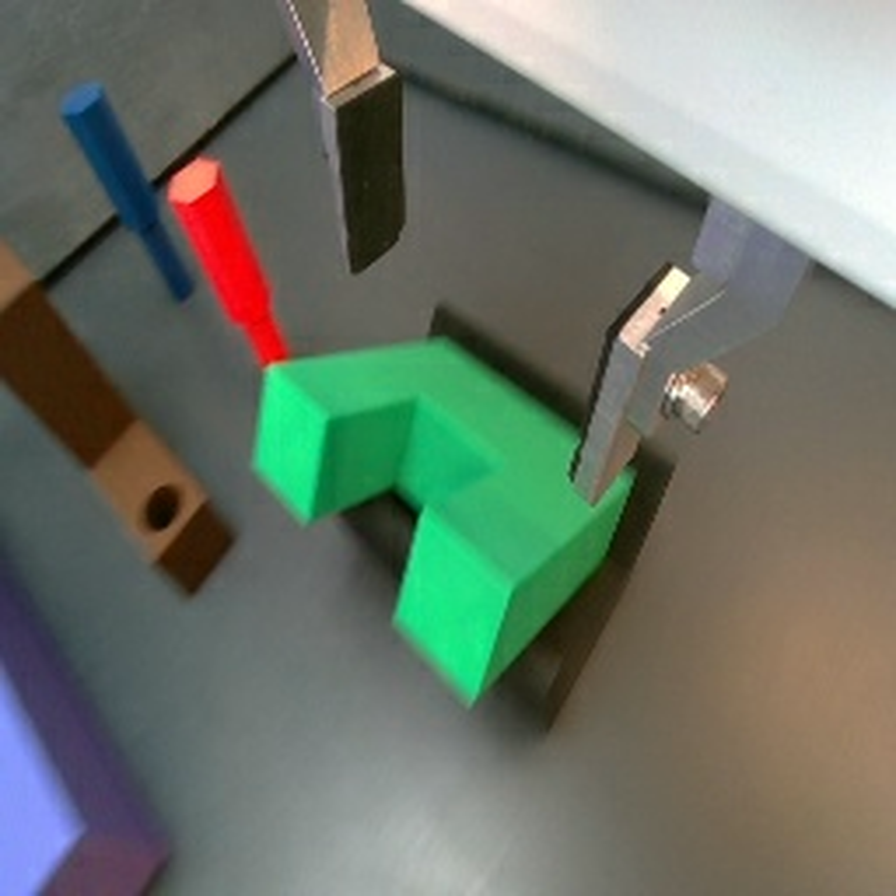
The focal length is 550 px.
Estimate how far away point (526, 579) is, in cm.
14.6
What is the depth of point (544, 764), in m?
0.21
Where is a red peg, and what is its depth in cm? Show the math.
Pixel: (201, 197)
Endpoints: (208, 271), (254, 253)
Size in the image = √((254 - 208)² + (271 - 253)²) = 49 px
True size ≈ 2.1 cm
Depth = focal length · true size / size in the image = 550 · 2.1 / 49 = 23.6 cm
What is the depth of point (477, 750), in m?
0.21
